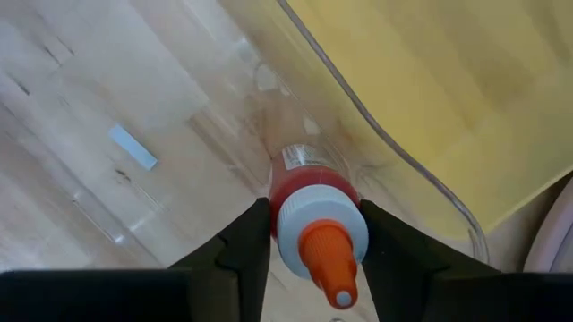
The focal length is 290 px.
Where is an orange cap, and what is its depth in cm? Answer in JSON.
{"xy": [325, 241], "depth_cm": 7.5}
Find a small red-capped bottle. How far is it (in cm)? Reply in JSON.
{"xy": [319, 224], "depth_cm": 8.0}
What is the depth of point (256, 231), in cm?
7.8
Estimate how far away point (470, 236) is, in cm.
19.4
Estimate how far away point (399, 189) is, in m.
0.187
